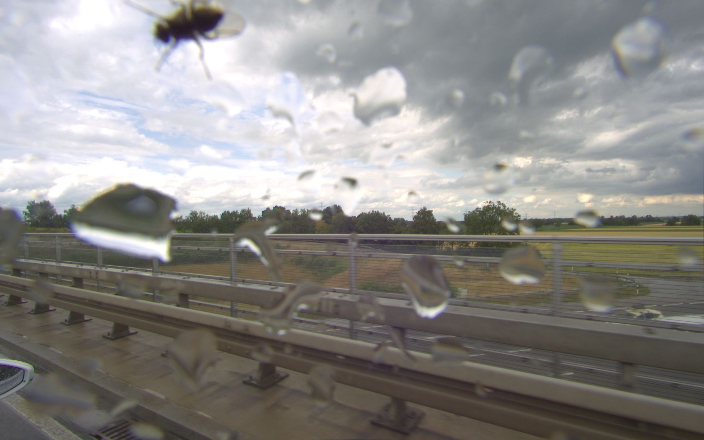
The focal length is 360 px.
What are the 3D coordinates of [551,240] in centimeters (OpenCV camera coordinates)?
(163, 11, 295)

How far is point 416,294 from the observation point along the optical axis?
134 feet

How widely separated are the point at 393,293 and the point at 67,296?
38196 millimetres

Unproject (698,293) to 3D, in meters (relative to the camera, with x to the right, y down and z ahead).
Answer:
(2.49, 0.46, 2.59)

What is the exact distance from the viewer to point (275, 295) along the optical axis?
48.2 m

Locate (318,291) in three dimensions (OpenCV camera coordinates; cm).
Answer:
(-484, 895, 5164)

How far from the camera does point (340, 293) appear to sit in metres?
44.5

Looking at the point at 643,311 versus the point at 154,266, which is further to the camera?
the point at 643,311

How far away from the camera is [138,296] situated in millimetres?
6512

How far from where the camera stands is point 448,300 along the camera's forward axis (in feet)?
132

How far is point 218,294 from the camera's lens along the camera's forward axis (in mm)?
46100

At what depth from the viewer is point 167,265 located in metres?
5.79

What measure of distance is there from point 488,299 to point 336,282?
23.8 meters

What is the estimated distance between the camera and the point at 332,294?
4392cm

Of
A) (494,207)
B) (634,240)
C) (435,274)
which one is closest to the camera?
(634,240)

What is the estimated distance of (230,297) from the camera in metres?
46.0

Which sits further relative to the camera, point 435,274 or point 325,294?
point 435,274

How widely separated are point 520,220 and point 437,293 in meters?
45.4

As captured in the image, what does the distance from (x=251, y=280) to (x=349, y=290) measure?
4229cm

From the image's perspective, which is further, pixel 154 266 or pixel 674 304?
pixel 674 304

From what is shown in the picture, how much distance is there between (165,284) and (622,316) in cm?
3593

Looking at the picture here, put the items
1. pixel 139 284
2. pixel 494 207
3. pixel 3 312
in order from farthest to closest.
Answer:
pixel 494 207
pixel 3 312
pixel 139 284

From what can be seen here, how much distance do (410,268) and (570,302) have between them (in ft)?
114
